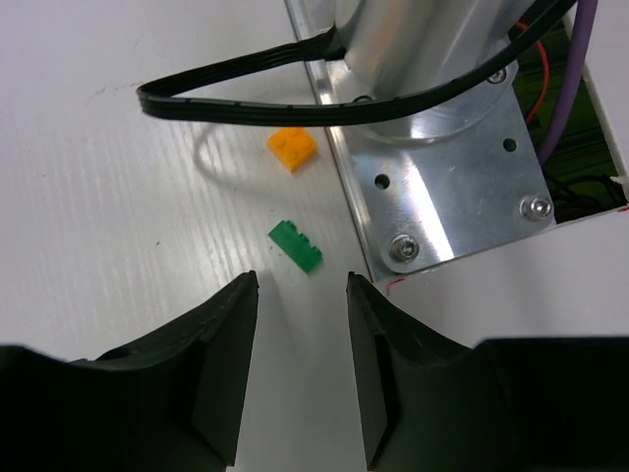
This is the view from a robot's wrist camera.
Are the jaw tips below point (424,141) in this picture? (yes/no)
Yes.
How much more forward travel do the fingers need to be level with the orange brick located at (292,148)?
5.5 cm forward.
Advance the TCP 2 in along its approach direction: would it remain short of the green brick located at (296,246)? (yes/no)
no
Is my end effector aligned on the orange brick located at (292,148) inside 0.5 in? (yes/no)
no
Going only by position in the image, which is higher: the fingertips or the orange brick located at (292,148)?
The orange brick located at (292,148).
